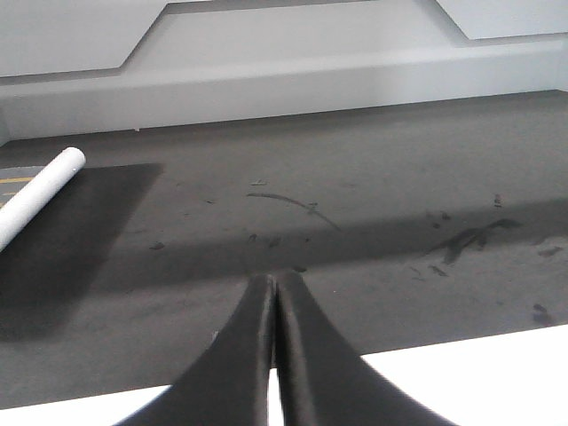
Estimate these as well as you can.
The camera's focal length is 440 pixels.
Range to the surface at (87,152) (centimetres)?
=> 81.5
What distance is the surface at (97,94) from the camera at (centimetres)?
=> 90.6
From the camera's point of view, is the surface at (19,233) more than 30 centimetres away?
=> yep
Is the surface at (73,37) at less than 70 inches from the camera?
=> yep
